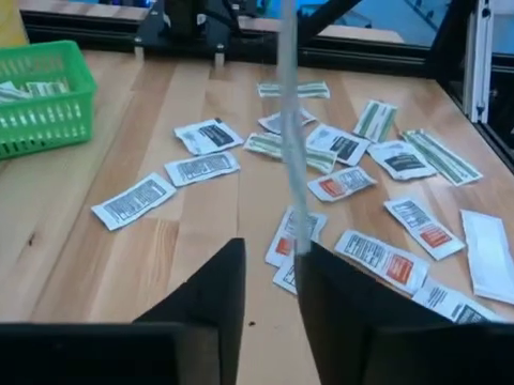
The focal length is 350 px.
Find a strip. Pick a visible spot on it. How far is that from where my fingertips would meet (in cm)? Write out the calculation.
Where the fingertips would meet: at (272, 256), depth ~ 11.0 cm
Strip: at (432, 234), depth ~ 27.8 cm
Forward = object depth - fingertip depth = 27.8 - 11.0 = 16.8 cm
Right of the fingertips ~ 14.5 cm
Down from the fingertips ~ 1.2 cm
Straight-line distance = sqrt(forward**2 + right**2 + down**2) = sqrt(16.8**2 + 14.5**2 + 1.2**2) = 22.2 cm
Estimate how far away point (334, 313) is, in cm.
7.3
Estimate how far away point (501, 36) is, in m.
3.04
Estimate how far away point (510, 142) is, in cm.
54.2
